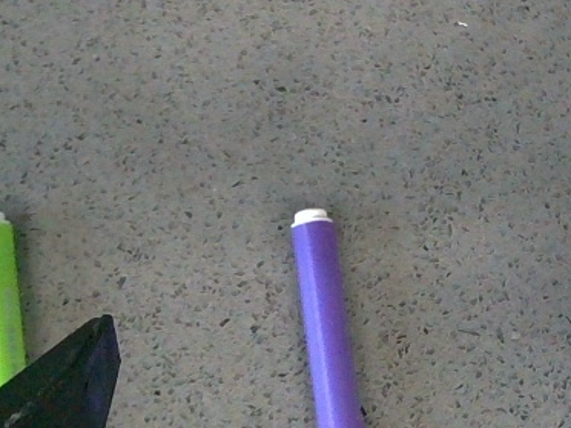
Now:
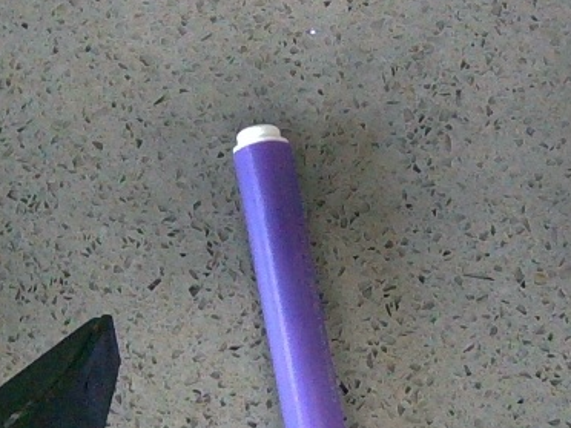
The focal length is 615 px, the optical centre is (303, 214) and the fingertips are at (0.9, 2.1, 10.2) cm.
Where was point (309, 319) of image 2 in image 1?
[342, 351]
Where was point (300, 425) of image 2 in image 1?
out of view
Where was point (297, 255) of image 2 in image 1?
[336, 305]
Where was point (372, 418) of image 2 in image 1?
out of view
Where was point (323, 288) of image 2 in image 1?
[352, 333]
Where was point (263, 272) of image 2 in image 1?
[310, 316]
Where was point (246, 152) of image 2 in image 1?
[302, 228]
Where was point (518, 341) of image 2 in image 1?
[496, 383]
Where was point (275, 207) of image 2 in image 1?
[322, 270]
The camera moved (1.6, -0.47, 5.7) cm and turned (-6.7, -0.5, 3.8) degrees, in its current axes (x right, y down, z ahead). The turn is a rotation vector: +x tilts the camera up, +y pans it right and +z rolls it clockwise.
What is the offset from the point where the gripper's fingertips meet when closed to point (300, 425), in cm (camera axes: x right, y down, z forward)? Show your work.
In image 1: out of view, so can't triangulate
Depth by eye ≈ 15.1 cm
Right of the camera = (x - centre x) · depth / focal length = (300 - 303) · 15.1 / 615 = -0.1 cm
Down from the camera = (y - centre y) · depth / focal length = (425 - 214) · 15.1 / 615 = 5.2 cm
Offset = (right, down, depth) - fingertips = (-0.1, 5.2, 15.1) - (0.9, 2.1, 10.2) = (-1.0, 3.1, 4.9) cm
Is that point where the fingertips would close? no
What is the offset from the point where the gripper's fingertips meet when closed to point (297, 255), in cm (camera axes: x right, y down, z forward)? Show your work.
In image 1: (336, 305)
Lens distortion: small
Without the rotation = (336, 305) rotated by (6.7, 0.5, -3.8) degrees = (345, 230)
Shift in x = 345 - 297 = 48 px
Pixels from centre = 345 - 303 = 42 px
Depth = (focal length · move right - pixels from centre · move ahead) / shift = (615 · 1.6 - 42 · 5.7) / 48 = (984 - 239.4) / 48 = 744.6 / 48 = 15.5 cm
Right of the camera = (x - centre x) · depth / focal length = (297 - 303) · 15.5 / 615 = -0.2 cm
Down from the camera = (y - centre y) · depth / focal length = (255 - 214) · 15.5 / 615 = 1.0 cm
Offset = (right, down, depth) - fingertips = (-0.2, 1.0, 15.5) - (0.9, 2.1, 10.2) = (-1.1, -1.1, 5.3) cm
Is that point where the fingertips would close? no
